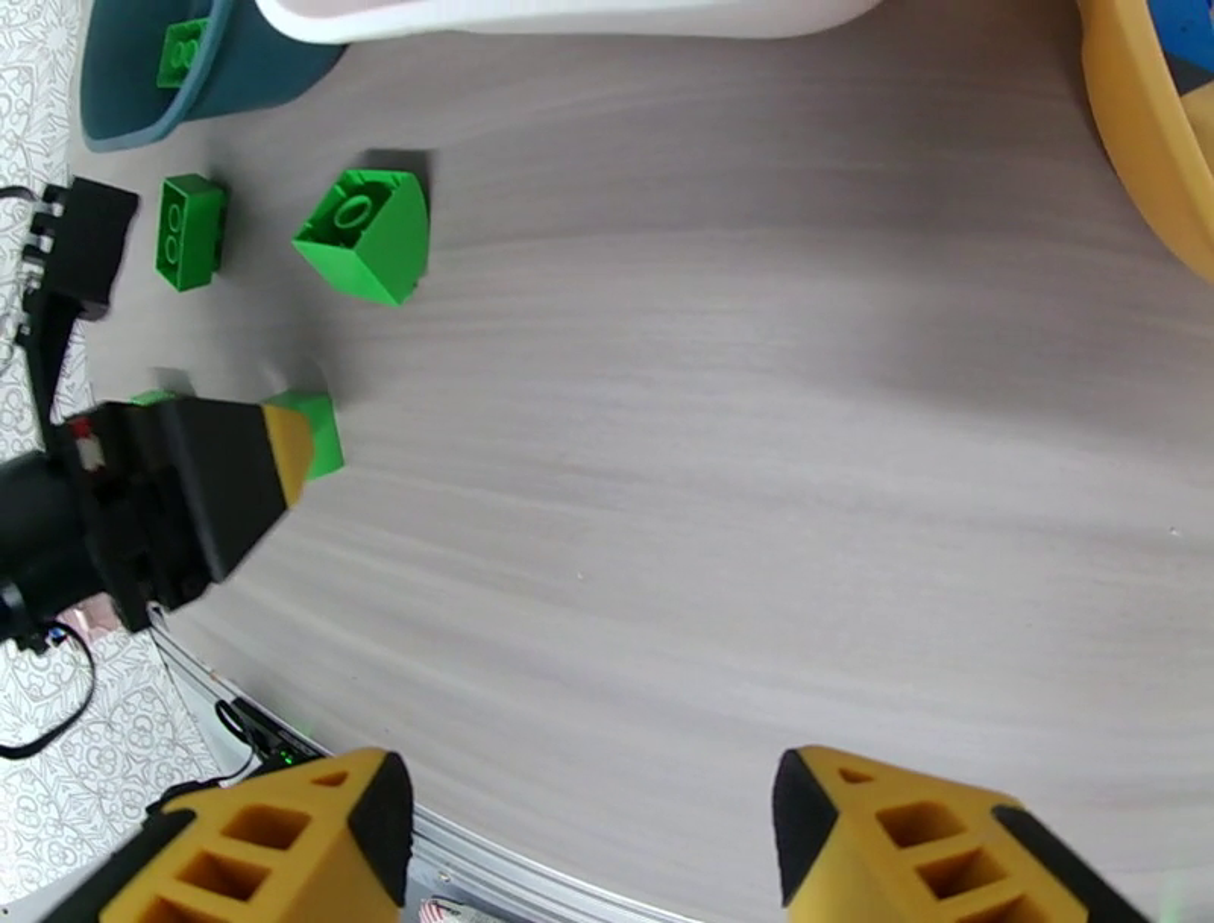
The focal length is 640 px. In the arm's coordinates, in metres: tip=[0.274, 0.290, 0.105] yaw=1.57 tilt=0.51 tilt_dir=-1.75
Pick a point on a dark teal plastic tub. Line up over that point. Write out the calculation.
Dark teal plastic tub: pixel (246, 66)
Spot straight below the gripper: (779, 536)
Error right in the picture ≈ -0.145 m
Error up in the picture ≈ 0.140 m
Picture right, in the arm's axes = (cos(yaw), sin(yaw)) = (cos(1.57), sin(1.57)) = (0.001, 1.000)
Picture up, in the arm's axes = (-sin(yaw), cos(yaw)) = (-1.000, 0.001)
Move = error right × picture right + error up × picture up = -0.145 × (0.001, 1.000) + 0.140 × (-1.000, 0.001) = (-0.140, -0.145) m
Goal = tip + move = (0.274, 0.290) + (-0.140, -0.145) = (0.134, 0.145) m
Length of the move = √((-0.140)² + (-0.145)²) = 0.202 m
Lined up to begin with (within 0.02 m)? 0.202 ≥ 0.02, so no
